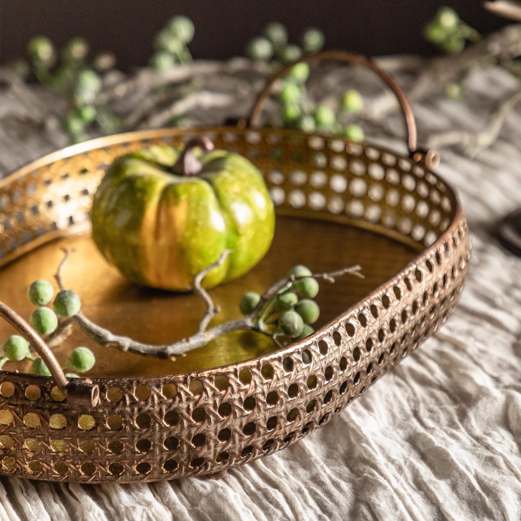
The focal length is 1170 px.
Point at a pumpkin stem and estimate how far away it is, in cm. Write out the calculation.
Position in the image: (189, 157)
Edge pixels: (179, 174), (206, 136)
Span in pixels = √((206 - 179)² + (174 - 136)²) = 47 px
True span ≈ 2.4 cm
Distance from the camera = focal length · true span / span in pixels = 1170 · 2.4 / 47 = 59.7 cm
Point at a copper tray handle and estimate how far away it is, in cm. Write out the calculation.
Position in the image: (384, 76)
Edge pixels: (281, 70), (438, 154)
Span in pixels = √((438 - 281)² + (154 - 70)²) = 178 px
True span ≈ 10.1 cm
Distance from the camera = focal length · true span / span in pixels = 1170 · 10.1 / 178 = 66.4 cm
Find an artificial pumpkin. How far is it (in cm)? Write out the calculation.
Position in the image: (182, 215)
Edge pixels: (91, 217), (273, 212)
Span in pixels = √((273 - 91)² + (217 - 212)²) = 182 px
True span ≈ 9.2 cm
Distance from the camera = focal length · true span / span in pixels = 1170 · 9.2 / 182 = 59.1 cm
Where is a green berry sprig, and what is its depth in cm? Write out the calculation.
Position in the image: (287, 308)
Edge pixels: (253, 328), (318, 285)
Span in pixels = √((318 - 253)² + (328 - 285)²) = 78 px
True span ≈ 3.7 cm
Distance from the camera = focal length · true span / span in pixels = 1170 · 3.7 / 78 = 55.5 cm
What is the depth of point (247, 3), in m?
1.026
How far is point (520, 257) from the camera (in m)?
0.684
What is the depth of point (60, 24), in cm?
102.0
